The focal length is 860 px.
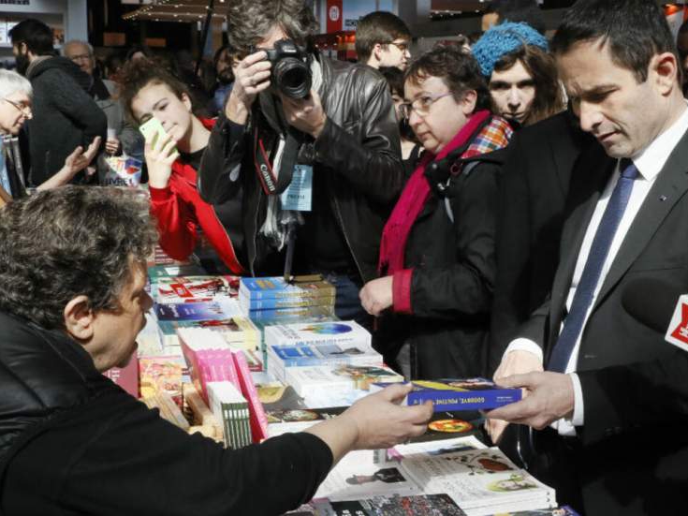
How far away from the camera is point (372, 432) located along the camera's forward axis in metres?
1.69

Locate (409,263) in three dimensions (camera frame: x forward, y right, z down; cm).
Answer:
(283, 22, 2)

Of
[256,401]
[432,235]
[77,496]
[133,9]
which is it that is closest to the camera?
[77,496]

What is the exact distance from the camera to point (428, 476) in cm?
182

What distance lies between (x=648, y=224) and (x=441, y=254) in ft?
3.31

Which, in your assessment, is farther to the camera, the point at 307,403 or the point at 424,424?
the point at 307,403

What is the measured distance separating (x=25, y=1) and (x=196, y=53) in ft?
8.39

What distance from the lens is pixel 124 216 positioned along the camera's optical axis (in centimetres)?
153

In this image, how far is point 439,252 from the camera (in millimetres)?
2749

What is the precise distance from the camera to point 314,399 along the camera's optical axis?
220 centimetres

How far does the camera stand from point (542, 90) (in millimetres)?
3016

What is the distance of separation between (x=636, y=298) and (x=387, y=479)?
67 centimetres

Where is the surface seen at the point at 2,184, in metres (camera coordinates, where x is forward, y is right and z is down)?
(3.38, -1.35, -0.29)

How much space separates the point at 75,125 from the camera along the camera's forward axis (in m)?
5.91

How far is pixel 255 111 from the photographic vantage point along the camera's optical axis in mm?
2949

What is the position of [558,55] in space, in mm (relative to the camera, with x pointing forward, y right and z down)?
(1928, 479, -452)

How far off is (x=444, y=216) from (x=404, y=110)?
122 cm

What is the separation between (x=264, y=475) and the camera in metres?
1.45

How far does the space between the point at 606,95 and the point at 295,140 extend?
1.24 m

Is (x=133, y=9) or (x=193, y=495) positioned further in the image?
(x=133, y=9)

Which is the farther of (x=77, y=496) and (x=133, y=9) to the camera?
(x=133, y=9)

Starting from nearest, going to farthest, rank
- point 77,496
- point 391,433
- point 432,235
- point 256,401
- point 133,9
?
1. point 77,496
2. point 391,433
3. point 256,401
4. point 432,235
5. point 133,9

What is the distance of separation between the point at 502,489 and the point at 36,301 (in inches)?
38.5
